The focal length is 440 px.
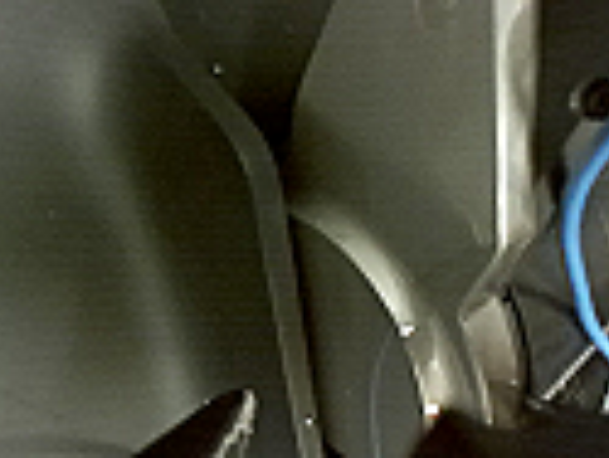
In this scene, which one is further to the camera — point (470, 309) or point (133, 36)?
point (133, 36)

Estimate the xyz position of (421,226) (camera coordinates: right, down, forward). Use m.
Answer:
(0.030, -0.001, 0.112)

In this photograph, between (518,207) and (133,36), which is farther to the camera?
(133,36)

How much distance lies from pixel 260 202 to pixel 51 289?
0.07 metres

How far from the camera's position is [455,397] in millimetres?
119

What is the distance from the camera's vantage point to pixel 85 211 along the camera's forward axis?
0.14m

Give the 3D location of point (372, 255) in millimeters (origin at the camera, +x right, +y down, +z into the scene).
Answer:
(19, 8, 123)

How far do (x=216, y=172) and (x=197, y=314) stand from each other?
2.13 inches

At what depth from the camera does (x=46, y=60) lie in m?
0.13

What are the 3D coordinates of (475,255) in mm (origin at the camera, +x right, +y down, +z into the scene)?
(41, 6, 104)

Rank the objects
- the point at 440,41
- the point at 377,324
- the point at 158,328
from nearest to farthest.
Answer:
1. the point at 440,41
2. the point at 377,324
3. the point at 158,328

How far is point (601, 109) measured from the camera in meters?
0.09

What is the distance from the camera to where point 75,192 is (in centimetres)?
13.8

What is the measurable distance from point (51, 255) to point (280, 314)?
0.245 feet

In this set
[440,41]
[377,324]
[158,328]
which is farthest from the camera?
[158,328]

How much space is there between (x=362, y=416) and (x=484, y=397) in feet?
0.16

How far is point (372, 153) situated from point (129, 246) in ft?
0.28

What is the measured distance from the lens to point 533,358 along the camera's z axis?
13.0cm

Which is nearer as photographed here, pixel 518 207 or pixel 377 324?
pixel 518 207

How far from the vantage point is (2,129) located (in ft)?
0.42

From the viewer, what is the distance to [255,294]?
0.14 m

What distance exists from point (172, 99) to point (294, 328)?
3.28 inches

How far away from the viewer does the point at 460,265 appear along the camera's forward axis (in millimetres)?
107
